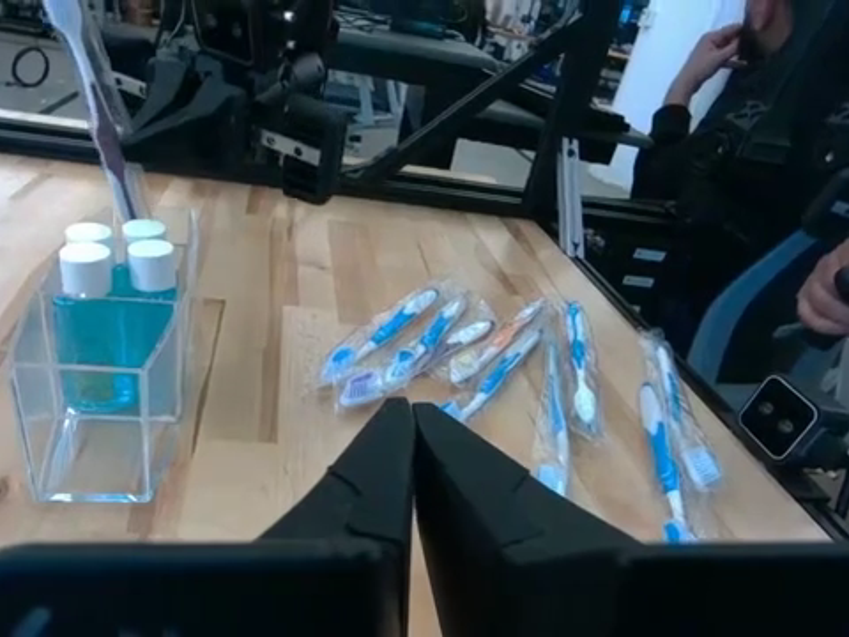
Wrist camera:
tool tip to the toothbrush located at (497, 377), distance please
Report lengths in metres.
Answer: 0.297 metres
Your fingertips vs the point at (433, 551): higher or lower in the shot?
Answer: higher
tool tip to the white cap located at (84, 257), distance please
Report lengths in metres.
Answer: 0.191 metres
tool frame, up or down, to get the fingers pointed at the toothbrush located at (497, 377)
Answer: down
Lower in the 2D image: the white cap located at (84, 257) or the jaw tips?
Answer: the jaw tips
